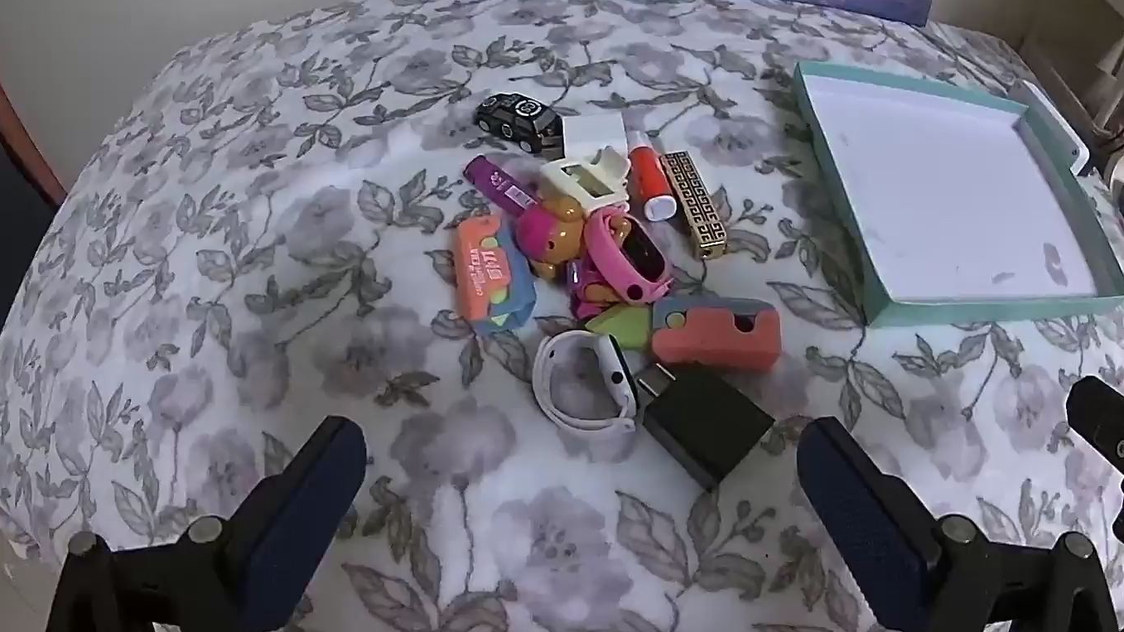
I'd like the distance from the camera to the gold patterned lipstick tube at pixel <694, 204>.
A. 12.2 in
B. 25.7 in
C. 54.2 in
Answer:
A
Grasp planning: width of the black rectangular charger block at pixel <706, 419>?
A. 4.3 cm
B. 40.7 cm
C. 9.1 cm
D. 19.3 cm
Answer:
A
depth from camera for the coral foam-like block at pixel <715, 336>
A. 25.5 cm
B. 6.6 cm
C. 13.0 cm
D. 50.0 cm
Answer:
A
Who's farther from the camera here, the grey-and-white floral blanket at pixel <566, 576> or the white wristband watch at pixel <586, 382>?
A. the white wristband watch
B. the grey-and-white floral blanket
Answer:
A
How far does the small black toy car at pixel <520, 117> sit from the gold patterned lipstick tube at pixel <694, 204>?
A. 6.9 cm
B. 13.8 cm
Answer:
B
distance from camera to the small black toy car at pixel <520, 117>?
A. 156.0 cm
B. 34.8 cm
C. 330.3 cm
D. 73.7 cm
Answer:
B
